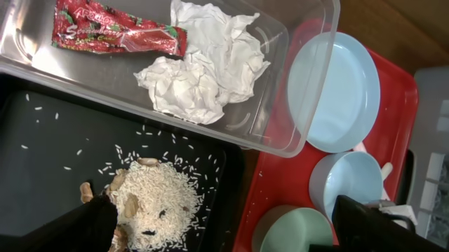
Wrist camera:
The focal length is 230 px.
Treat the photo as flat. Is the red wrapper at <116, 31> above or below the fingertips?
above
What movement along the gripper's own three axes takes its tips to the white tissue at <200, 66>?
left 3.1 cm, then up 1.6 cm, then forward 21.1 cm
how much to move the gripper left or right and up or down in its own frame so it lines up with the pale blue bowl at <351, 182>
right 21.2 cm, then down 18.1 cm
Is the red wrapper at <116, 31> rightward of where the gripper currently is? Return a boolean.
false
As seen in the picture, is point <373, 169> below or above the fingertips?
above
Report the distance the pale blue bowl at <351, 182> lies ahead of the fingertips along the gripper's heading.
approx. 23.3 cm
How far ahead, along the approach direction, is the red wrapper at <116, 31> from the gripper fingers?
approx. 19.1 cm
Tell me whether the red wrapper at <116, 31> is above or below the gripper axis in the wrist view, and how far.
up 5.7 cm
